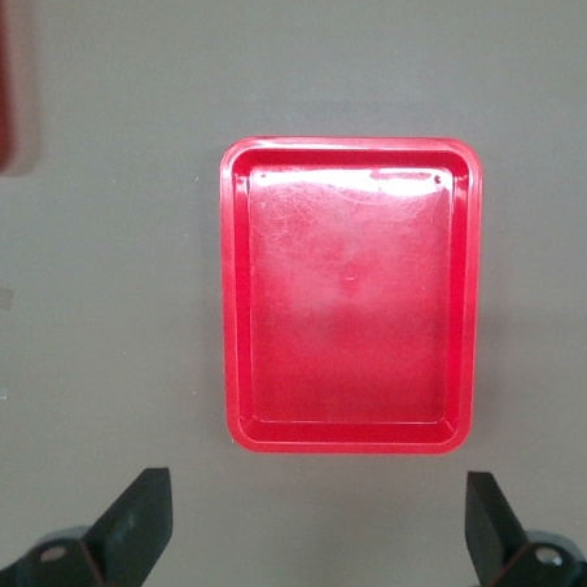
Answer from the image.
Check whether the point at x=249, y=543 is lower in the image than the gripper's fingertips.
Yes
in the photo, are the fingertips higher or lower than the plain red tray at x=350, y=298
Lower
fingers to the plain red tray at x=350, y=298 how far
About 391 mm
